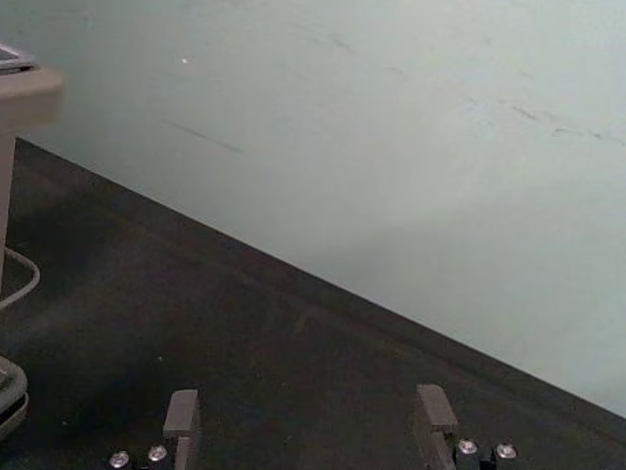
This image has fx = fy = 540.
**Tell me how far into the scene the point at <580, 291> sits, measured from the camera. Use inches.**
approximately 28.1 inches

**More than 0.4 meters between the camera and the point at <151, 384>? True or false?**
false

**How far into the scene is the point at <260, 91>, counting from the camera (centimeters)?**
approximately 71.1 centimeters

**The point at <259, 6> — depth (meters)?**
approximately 0.666 meters

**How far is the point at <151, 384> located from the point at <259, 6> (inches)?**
approximately 20.8 inches

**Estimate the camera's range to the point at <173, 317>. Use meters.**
approximately 0.343 meters

